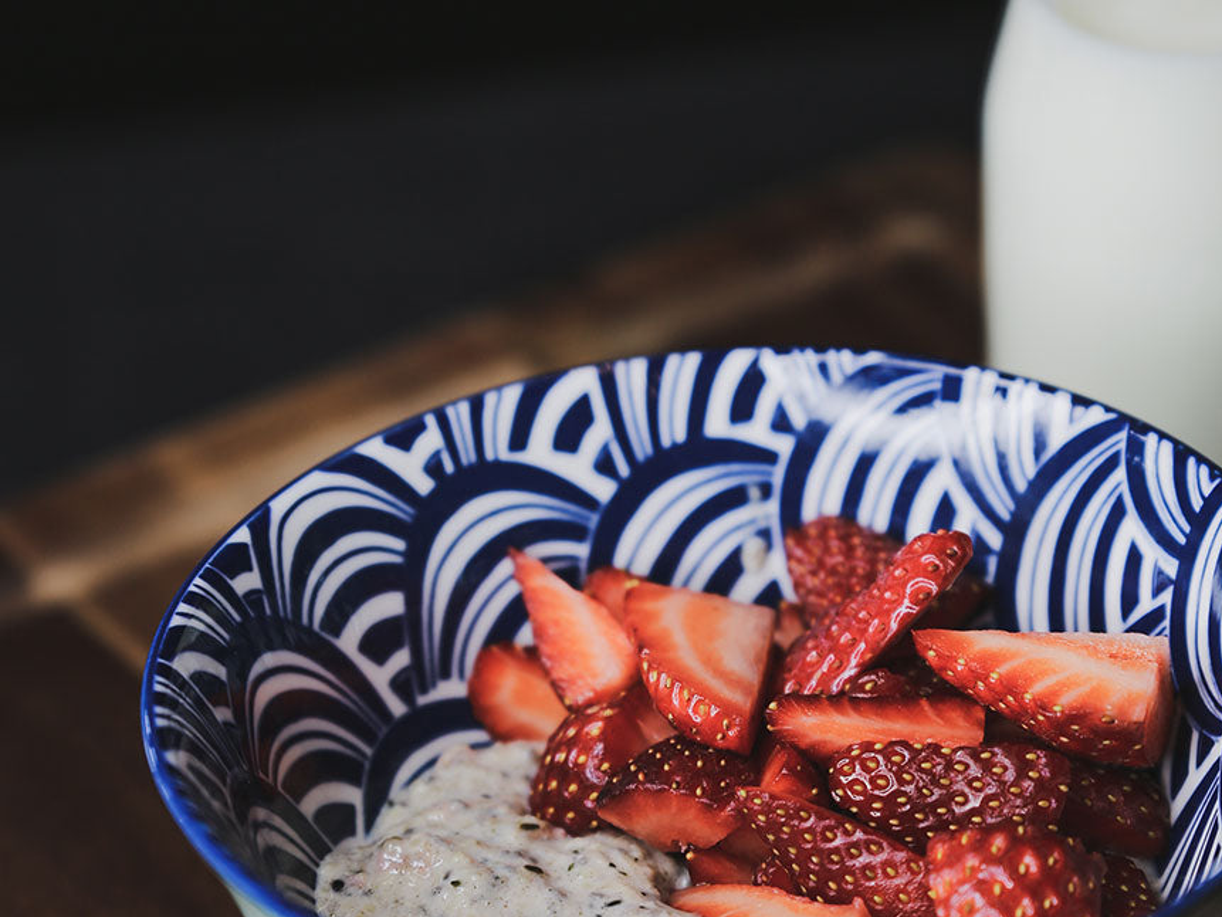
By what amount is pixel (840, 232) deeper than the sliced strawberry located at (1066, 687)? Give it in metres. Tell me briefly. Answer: Pixel (840, 232) sits 0.171 m further back.
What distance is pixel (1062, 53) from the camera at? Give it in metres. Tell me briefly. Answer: Roughly 0.490 m from the viewpoint.
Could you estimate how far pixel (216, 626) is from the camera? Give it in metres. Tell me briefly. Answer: Roughly 0.429 m from the viewpoint.
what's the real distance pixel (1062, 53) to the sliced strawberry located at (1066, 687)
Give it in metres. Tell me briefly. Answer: My estimate is 0.110 m.
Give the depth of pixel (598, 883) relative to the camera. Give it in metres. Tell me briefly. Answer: 0.418 m, roughly.
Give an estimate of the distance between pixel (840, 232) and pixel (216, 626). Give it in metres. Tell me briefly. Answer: I get 0.204 m.
